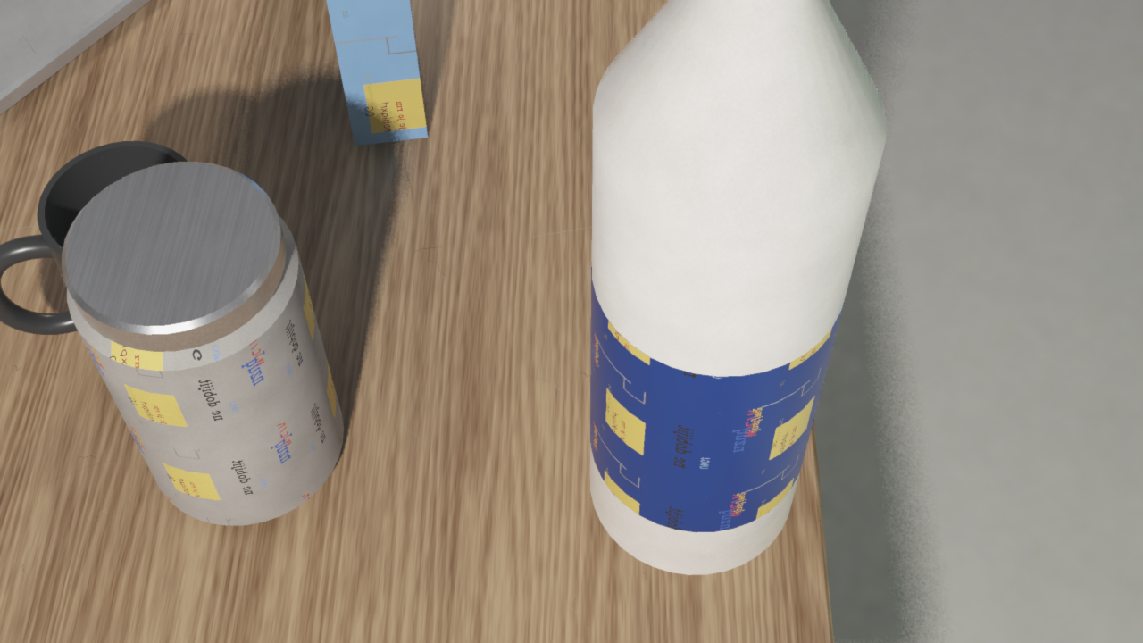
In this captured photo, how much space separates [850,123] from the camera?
40.7 centimetres

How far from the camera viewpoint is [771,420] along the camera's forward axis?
50.4cm

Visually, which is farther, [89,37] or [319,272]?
[89,37]

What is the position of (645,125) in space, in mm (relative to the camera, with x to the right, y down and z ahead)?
(21, -56, 409)

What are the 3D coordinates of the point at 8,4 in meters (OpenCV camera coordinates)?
(-0.304, -0.171, 0.778)

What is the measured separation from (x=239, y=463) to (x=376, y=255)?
16.0cm

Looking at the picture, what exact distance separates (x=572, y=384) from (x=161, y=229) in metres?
0.21

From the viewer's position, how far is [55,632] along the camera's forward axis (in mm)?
588

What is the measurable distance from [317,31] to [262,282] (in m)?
0.31

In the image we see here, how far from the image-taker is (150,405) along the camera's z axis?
1.738 feet

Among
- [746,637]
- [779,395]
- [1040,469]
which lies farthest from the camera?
[1040,469]

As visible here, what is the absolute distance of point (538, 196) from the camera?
0.71 metres

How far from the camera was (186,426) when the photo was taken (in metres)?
0.54

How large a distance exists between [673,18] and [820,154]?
5.6cm

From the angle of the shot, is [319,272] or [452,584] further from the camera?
[319,272]

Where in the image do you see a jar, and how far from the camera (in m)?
[206, 339], 0.503 m

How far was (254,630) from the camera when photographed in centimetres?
58.8

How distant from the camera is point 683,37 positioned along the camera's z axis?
0.39 meters
